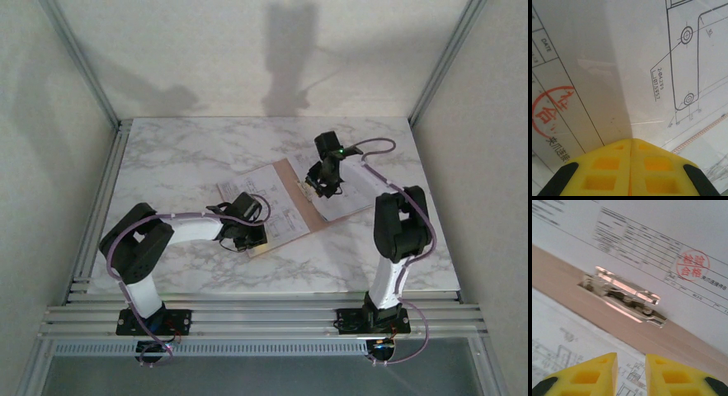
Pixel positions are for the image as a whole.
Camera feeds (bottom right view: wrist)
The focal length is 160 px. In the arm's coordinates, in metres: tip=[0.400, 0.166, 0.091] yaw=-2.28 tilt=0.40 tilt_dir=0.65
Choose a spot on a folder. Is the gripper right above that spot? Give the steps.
Folder: at (549, 271)
Going straight down, the gripper lands at: (660, 313)
Gap right in the image ≈ -0.131 m
Gap up in the image ≈ 0.033 m
Image right, in the arm's axes = (cos(yaw), sin(yaw)) = (cos(-2.28), sin(-2.28)) = (-0.651, -0.759)
Image up, in the arm's axes = (-sin(yaw), cos(yaw)) = (0.759, -0.651)
Move = gap right × image right + gap up × image up = -0.131 × (-0.651, -0.759) + 0.033 × (0.759, -0.651) = (0.110, 0.078) m
Goal = tip + move = (0.400, 0.166) + (0.110, 0.078) = (0.510, 0.244) m
Length of the move = √(0.110² + 0.078²) = 0.135 m
Lined up (within 0.02 m)? 0.135 ≥ 0.02, so no
